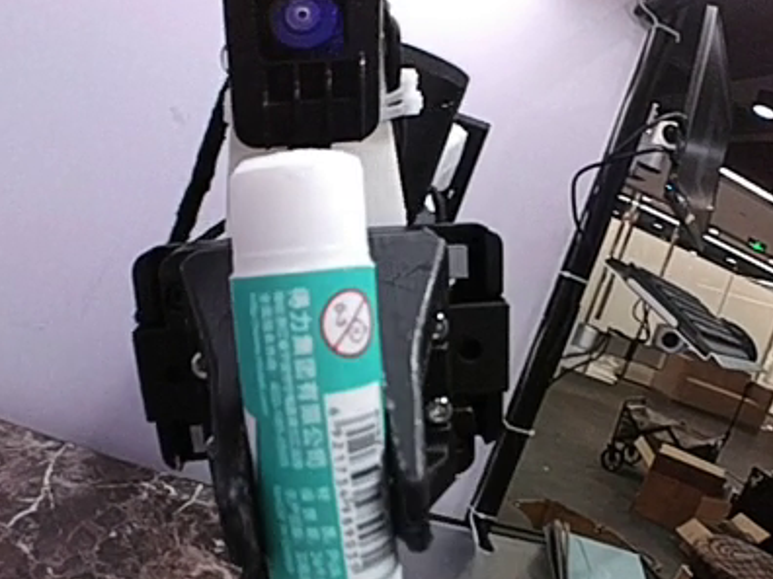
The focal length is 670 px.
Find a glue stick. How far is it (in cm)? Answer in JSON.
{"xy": [301, 273], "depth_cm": 9.2}
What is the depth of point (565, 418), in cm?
483.9
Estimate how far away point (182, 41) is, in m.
0.652
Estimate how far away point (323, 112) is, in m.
0.146
